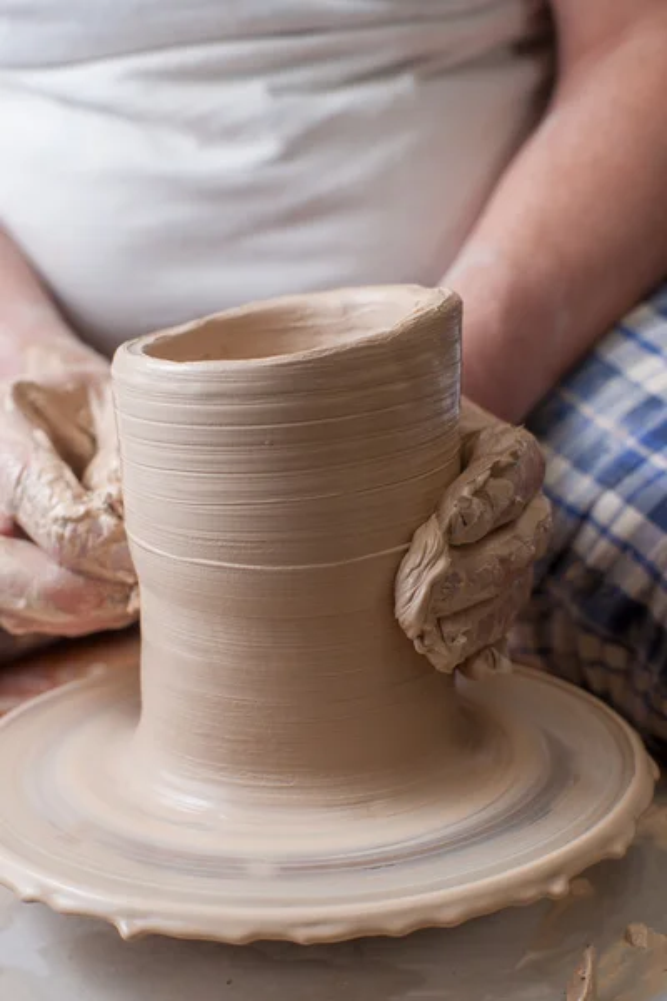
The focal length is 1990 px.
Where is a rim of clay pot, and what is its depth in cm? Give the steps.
Location: (315, 316)
Endpoints: (119, 352), (459, 299)
Size in pixels = √((459 - 119)² + (352 - 299)²) = 344 px
Actual size ≈ 13.8 cm
Depth = focal length · actual size / size in pixels = 1990 · 13.8 / 344 = 79.8 cm
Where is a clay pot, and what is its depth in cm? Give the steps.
Location: (289, 538)
Endpoints: (264, 803), (304, 297)
Size in pixels = √((304 - 264)² + (803 - 297)²) = 508 px
Actual size ≈ 18.8 cm
Depth = focal length · actual size / size in pixels = 1990 · 18.8 / 508 = 73.6 cm
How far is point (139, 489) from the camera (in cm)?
75.4
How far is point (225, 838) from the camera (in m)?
0.733
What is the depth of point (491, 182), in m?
1.041
